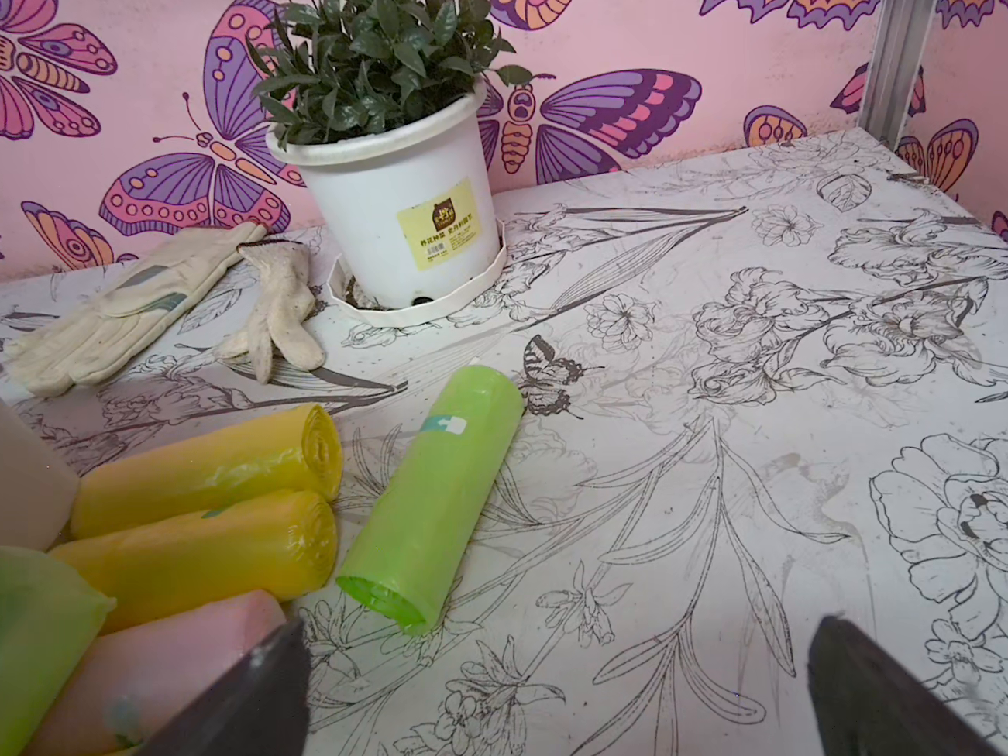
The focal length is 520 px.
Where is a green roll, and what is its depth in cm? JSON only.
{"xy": [405, 554], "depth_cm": 23.9}
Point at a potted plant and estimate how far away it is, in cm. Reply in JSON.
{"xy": [369, 89], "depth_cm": 33.9}
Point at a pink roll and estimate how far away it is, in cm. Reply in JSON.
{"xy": [147, 667], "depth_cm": 21.9}
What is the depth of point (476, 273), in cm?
44.7
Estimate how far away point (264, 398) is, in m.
0.400
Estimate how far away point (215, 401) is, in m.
0.405
